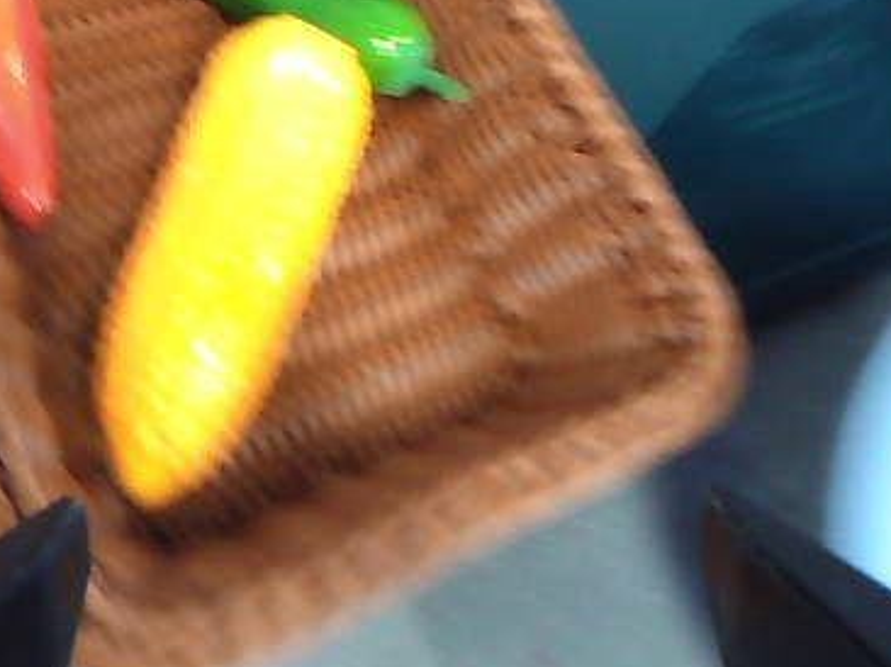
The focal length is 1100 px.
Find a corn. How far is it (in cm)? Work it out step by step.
Location: (210, 293)
Edge pixels: (129, 493), (315, 28)
Span in pixels = √((315 − 129)² + (493 − 28)²) = 501 px
Real span ≈ 13.3 cm
Distance = focal length × real span ÷ span in pixels = 1100 × 13.3 ÷ 501 = 29.2 cm
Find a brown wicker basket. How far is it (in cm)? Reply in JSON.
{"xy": [517, 334], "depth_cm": 33.9}
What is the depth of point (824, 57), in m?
0.443
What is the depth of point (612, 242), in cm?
31.9
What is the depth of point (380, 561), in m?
0.248
